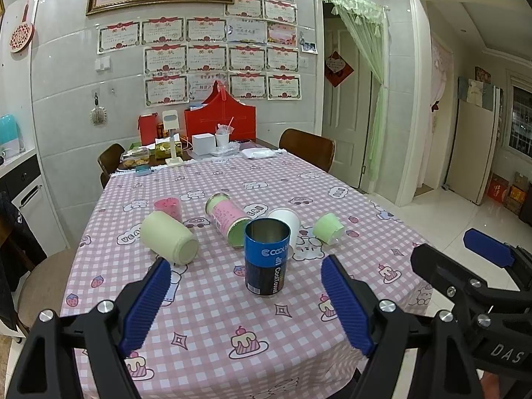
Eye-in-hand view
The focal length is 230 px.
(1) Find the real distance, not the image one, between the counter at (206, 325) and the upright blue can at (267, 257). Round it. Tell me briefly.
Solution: roughly 14 cm
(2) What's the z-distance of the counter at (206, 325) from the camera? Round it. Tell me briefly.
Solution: 29 cm or so.
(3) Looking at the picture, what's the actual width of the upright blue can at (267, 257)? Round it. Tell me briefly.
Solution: My estimate is 6 cm.
